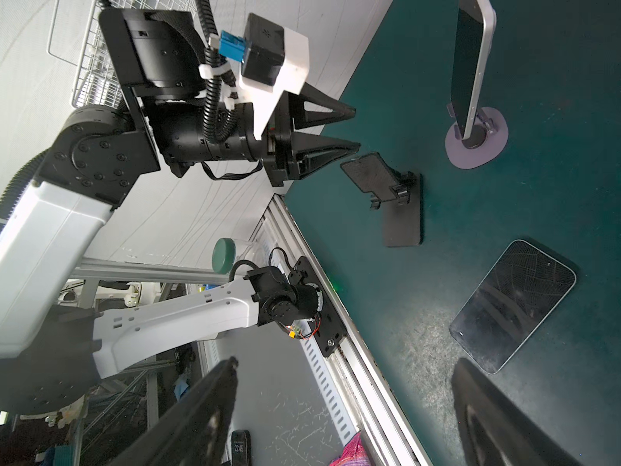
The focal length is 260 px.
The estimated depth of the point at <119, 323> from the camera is 37.2 cm.
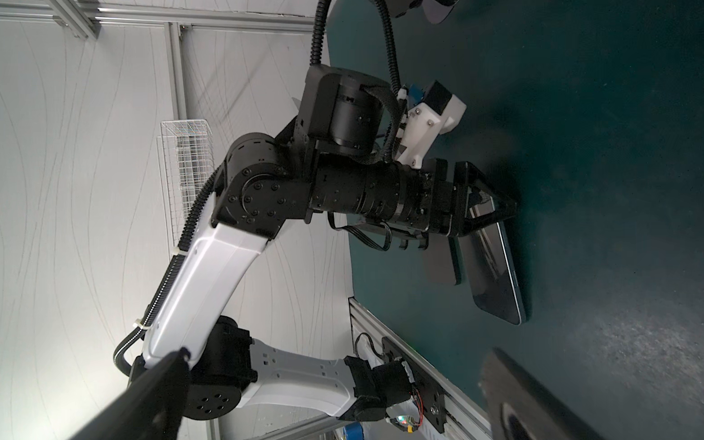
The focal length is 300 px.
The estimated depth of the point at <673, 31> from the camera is 19.4 cm.
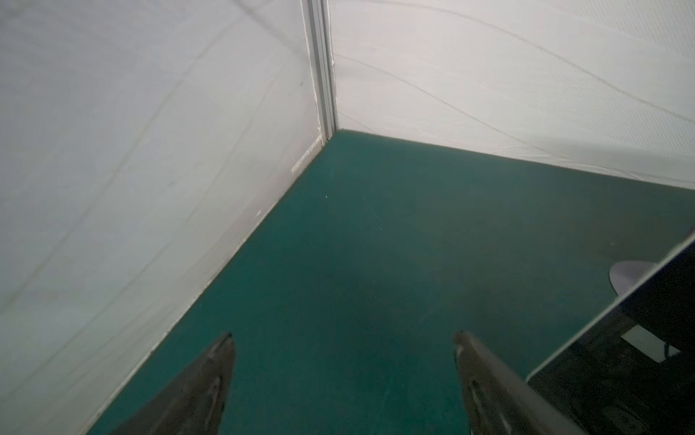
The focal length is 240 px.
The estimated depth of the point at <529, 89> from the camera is 36.1 cm.
